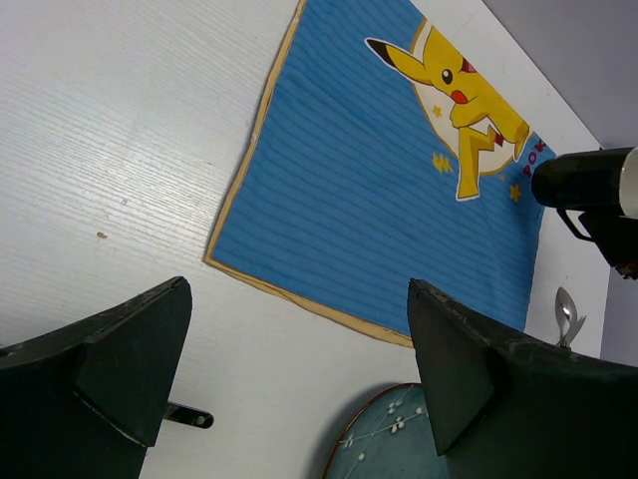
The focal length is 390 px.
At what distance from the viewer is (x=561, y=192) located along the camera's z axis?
0.518m

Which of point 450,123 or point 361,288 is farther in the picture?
point 450,123

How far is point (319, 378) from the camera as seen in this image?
38.3 centimetres

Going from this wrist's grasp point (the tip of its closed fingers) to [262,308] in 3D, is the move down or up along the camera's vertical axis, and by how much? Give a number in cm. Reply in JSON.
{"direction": "down", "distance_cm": 4.2}

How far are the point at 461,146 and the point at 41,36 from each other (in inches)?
17.75

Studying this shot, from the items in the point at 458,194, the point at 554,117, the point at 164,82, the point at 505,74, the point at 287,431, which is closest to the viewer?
the point at 164,82

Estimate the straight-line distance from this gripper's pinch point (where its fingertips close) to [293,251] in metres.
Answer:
0.216

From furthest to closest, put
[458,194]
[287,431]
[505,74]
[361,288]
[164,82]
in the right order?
[505,74]
[458,194]
[361,288]
[287,431]
[164,82]

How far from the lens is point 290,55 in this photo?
371 millimetres

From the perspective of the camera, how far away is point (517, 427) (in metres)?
0.068

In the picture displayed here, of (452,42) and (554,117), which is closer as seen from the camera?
(452,42)

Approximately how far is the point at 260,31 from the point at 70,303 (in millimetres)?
281

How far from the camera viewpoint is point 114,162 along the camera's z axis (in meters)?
0.290

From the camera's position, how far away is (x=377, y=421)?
40.4cm

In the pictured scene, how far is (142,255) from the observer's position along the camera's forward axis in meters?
0.298

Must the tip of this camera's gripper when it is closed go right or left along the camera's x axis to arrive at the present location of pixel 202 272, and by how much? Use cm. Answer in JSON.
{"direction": "left", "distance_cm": 8.4}

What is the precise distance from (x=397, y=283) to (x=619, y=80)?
52.5 cm

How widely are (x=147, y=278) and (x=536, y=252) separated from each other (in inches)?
22.25

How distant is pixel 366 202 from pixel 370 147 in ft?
0.199

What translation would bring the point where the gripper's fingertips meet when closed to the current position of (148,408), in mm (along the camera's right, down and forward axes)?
(-42, 31, -37)

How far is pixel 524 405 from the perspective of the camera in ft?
0.217

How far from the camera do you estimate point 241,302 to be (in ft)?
1.120

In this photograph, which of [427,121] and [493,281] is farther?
[493,281]

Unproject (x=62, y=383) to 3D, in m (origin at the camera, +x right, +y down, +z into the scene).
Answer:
(-0.048, 0.027, 0.074)

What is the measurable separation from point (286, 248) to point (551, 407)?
0.310 metres

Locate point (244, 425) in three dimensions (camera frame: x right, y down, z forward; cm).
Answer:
(-5.8, 15.9, 33.9)

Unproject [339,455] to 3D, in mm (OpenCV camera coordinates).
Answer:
(27, 202, 371)
